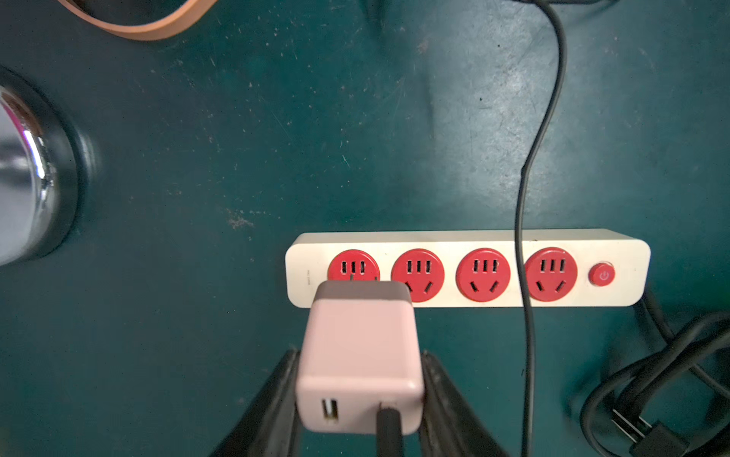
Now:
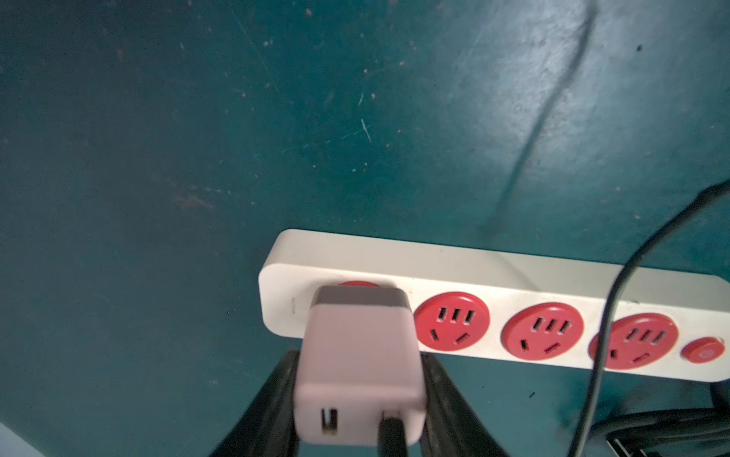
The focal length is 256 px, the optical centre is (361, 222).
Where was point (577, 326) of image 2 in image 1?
[503, 263]
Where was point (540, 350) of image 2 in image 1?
[487, 290]
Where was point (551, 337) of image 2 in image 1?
[489, 276]
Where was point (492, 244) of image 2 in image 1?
[440, 225]
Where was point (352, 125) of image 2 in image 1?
[337, 159]
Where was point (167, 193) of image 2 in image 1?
[225, 218]
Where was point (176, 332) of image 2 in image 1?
[215, 340]
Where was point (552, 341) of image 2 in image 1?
[492, 280]
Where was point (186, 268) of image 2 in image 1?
[231, 275]
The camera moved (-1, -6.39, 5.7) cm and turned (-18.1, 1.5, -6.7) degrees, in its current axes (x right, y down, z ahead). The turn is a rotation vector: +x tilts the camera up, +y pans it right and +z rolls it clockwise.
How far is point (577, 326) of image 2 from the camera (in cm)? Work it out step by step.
In image 1: (503, 263)
Lens distortion: small
Corrected for the turn = (503, 263) rotated by (18.1, -1.5, 6.7) degrees = (492, 197)
Parallax in y = 197 − 326 = -129 px
Pixels from centre = 197 − 222 = -25 px
Depth = (focal length × move down − pixels from centre × move ahead) ÷ parallax = (256 × (-6.39) − (-25) × 5.7) ÷ (-129) = (-1635.84 − (-142.5)) ÷ (-129) = -1493.34 ÷ (-129) = 11.6 cm
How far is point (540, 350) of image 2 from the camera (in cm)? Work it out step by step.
In image 1: (487, 290)
Lens distortion: small, but non-square pixels can throw off triangulation
Depth by eye ≈ 12.7 cm
